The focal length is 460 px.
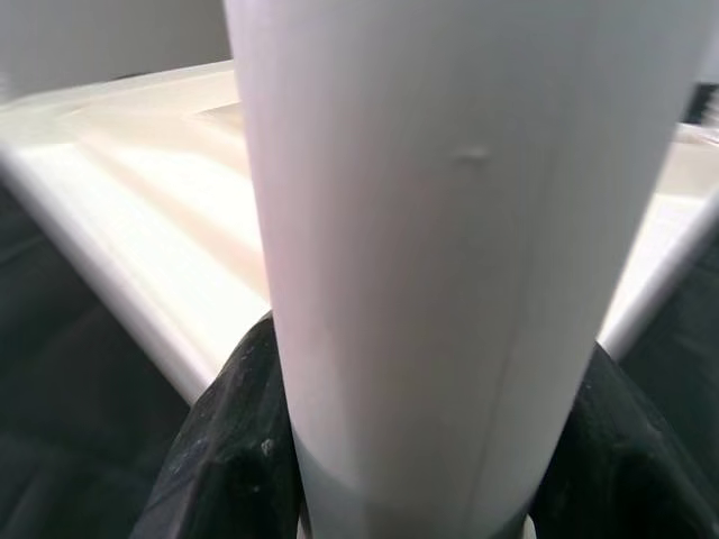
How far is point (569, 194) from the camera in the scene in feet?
0.15

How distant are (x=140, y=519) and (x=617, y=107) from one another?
0.07 metres

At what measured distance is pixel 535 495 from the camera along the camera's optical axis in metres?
0.06

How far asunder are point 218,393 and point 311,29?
4.8 centimetres

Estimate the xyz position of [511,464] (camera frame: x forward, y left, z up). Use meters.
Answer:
(0.057, -0.019, -0.025)

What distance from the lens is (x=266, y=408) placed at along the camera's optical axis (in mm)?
59

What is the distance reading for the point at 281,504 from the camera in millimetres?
60

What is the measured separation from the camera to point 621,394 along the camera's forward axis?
6.0 cm

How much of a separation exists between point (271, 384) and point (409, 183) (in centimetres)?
3.5

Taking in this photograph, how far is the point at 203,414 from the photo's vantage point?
0.204 feet

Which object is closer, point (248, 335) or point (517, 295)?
point (517, 295)

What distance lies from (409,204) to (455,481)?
3.5 cm

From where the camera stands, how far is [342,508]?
61 mm

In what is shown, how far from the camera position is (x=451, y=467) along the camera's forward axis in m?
0.06

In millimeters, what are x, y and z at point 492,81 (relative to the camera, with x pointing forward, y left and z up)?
(40, -12, 16)

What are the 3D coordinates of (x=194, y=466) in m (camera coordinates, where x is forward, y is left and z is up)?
(0.056, 0.020, -0.025)

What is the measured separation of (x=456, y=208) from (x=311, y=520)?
0.169 feet

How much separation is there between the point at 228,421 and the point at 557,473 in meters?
0.04

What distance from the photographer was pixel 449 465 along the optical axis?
0.180ft

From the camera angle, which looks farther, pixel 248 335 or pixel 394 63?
pixel 248 335
